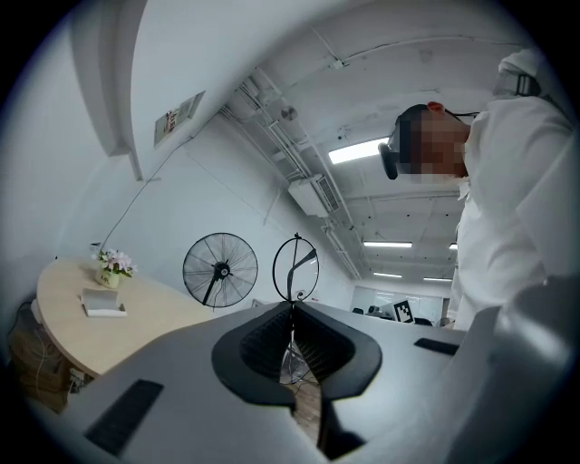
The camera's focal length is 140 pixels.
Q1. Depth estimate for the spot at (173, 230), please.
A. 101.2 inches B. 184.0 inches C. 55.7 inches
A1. C. 55.7 inches

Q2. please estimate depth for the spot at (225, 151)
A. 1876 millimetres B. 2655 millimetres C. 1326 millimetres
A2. A. 1876 millimetres

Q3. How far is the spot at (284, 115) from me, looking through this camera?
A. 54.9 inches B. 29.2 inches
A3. A. 54.9 inches

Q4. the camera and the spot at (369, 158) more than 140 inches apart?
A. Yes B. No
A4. B. No

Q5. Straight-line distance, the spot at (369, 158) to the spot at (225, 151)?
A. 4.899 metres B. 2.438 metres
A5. B. 2.438 metres

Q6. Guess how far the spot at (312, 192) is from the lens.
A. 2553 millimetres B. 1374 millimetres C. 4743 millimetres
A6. A. 2553 millimetres

